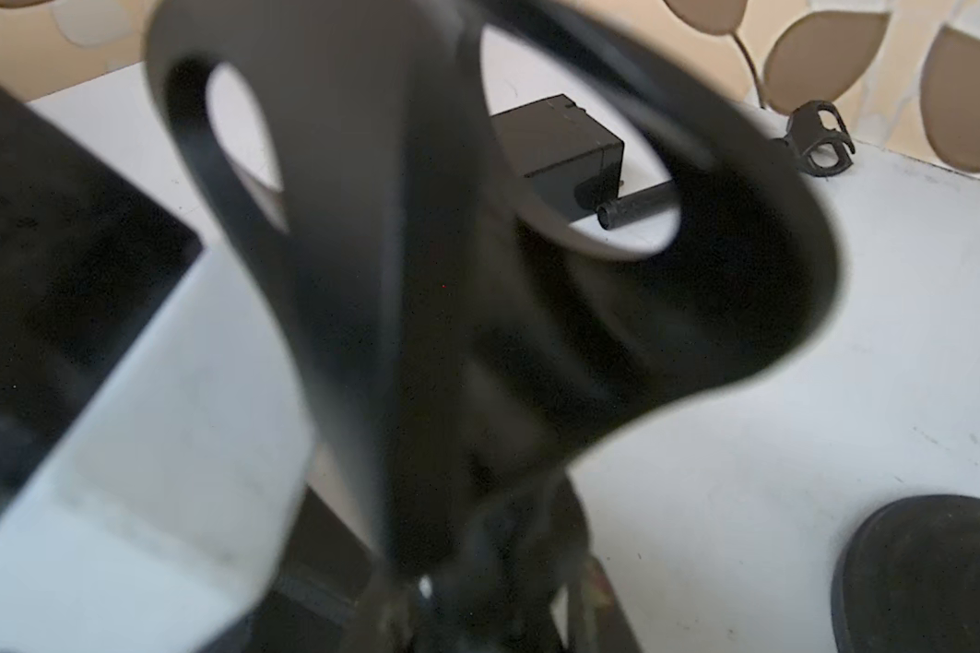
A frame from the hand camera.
The black clip at [806, 133] lies to the gripper's right.
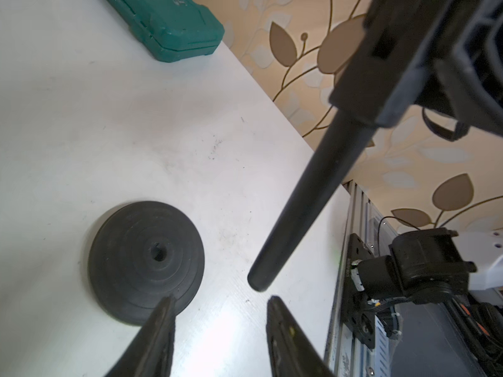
The green tool case at [177, 28] lies to the gripper's left.
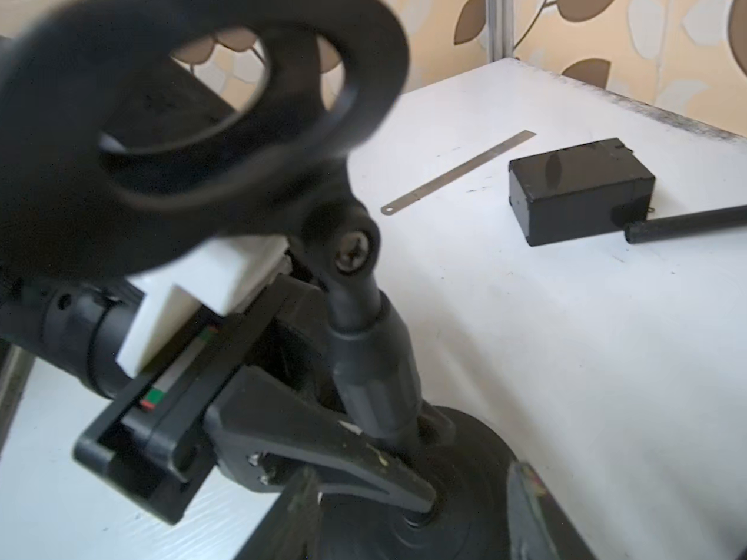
The black box at [580, 189] lies to the gripper's right.
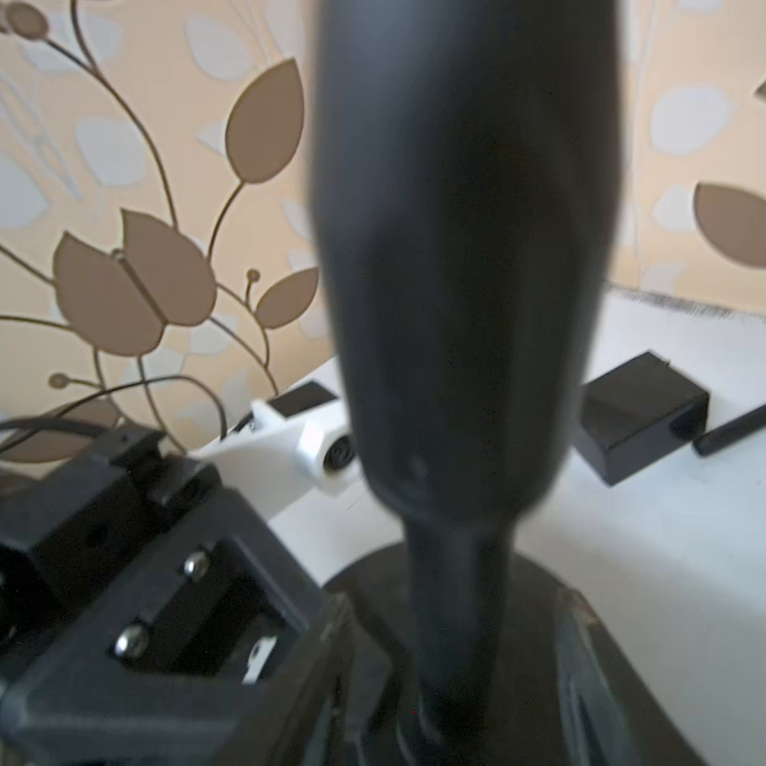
The black box at [643, 405] lies to the gripper's right.
